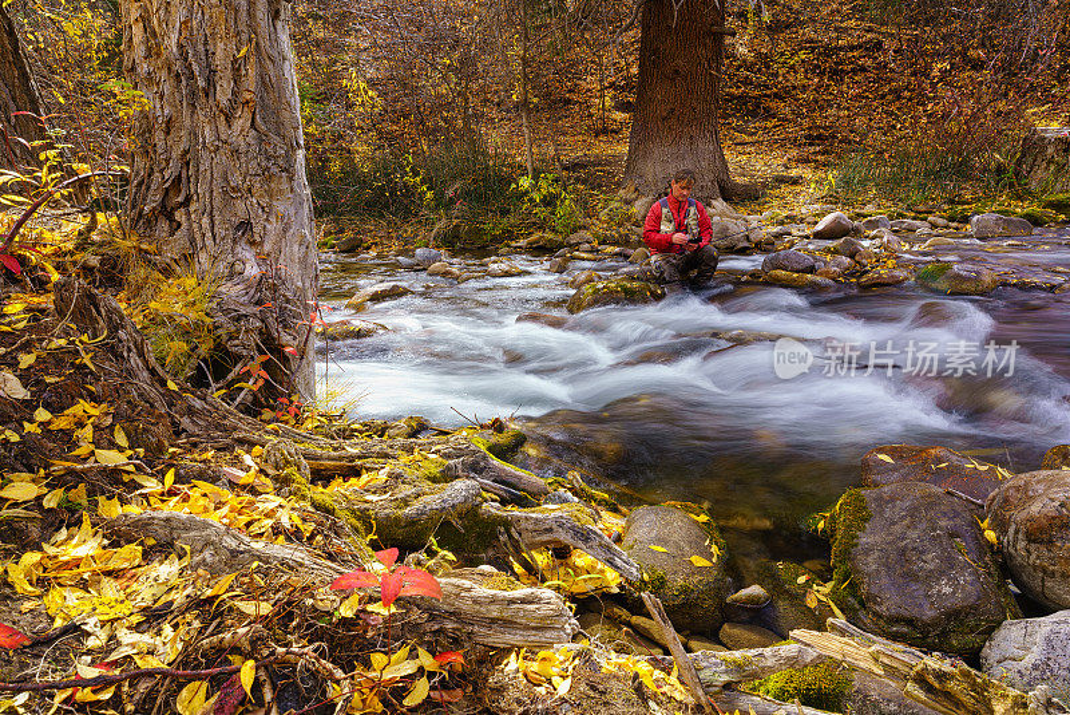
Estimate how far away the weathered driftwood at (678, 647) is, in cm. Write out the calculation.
Endpoints: (647, 591), (709, 714)
Real size ≈ 40.6 cm
Apparent size = √((709 − 647)² + (714 − 591)²) = 138 px
Focal length ≈ 600 px
Depth = focal length × real size ÷ apparent size = 600 × 40.6 ÷ 138 = 176.5 cm
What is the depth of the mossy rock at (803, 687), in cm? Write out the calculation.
Endpoints: (741, 685), (842, 706)
Real size ≈ 33.4 cm
Apparent size = √((842 − 741)² + (706 − 685)²) = 103 px
Depth = focal length × real size ÷ apparent size = 600 × 33.4 ÷ 103 = 194.6 cm
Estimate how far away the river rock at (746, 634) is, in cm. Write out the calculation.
Endpoints: (718, 633), (782, 641)
Real size ≈ 28.5 cm
Apparent size = √((782 − 718)² + (641 − 633)²) = 64 px
Depth = focal length × real size ÷ apparent size = 600 × 28.5 ÷ 64 = 267.2 cm
